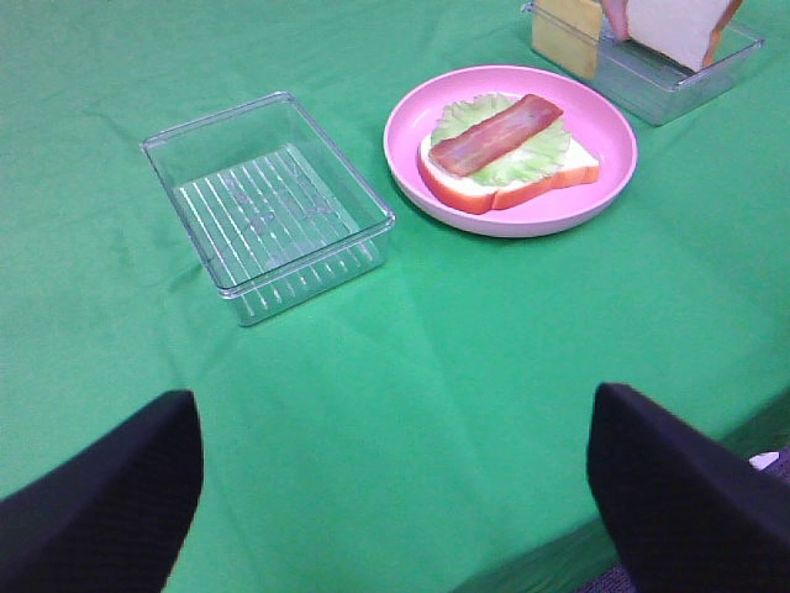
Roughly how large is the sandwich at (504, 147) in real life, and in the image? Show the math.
Physical size ≈ 13.0 cm
Endpoints: (419, 174), (564, 129)
Size in pixels = √((564 − 419)² + (174 − 129)²) = 152 px
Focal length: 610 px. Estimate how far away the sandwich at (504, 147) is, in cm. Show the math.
Distance = focal length × physical size ÷ size in pixels = 610 × 13.0 ÷ 152 = 52.2 cm
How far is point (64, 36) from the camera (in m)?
0.703
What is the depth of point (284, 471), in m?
0.366
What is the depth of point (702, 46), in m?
0.598
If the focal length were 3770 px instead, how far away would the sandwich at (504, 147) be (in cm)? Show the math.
Distance = focal length × physical size ÷ size in pixels = 3770 × 13.0 ÷ 152 = 322.4 cm
